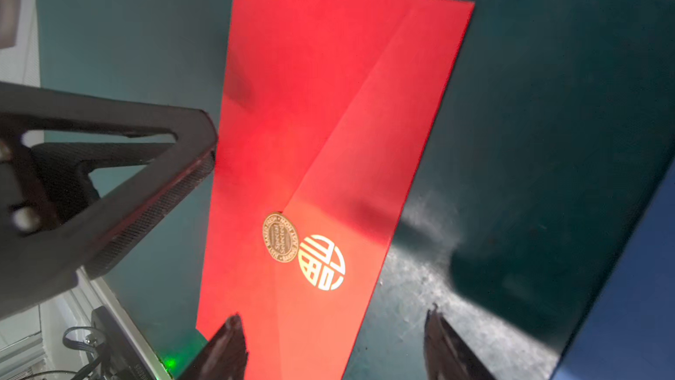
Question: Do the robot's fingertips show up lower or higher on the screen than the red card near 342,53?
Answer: lower

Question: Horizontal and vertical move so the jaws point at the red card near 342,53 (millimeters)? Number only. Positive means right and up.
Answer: [5, 74]

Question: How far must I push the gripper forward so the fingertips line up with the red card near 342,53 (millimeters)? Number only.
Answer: 59

